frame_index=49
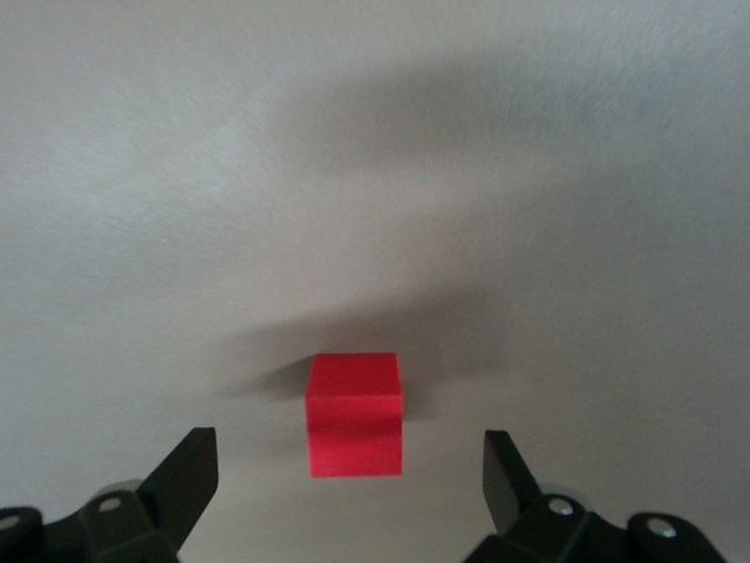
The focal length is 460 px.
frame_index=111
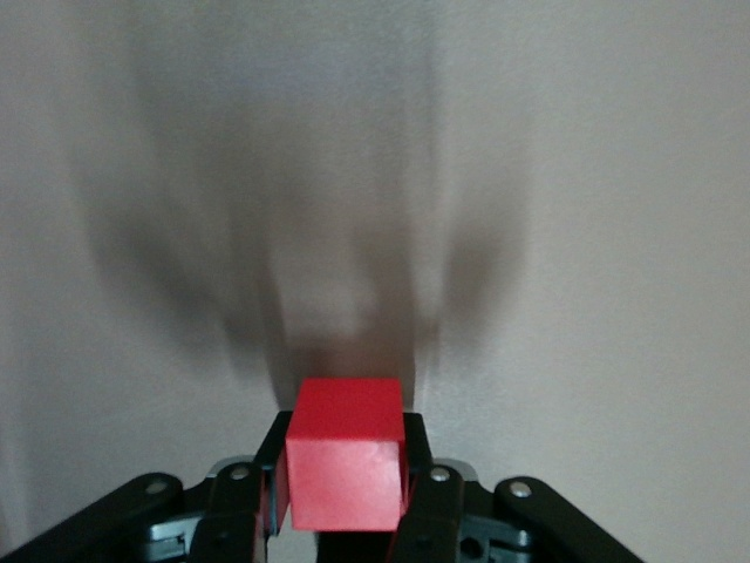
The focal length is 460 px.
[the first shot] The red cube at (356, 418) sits 157 mm from the camera.
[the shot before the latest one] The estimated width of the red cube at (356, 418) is 33 mm.
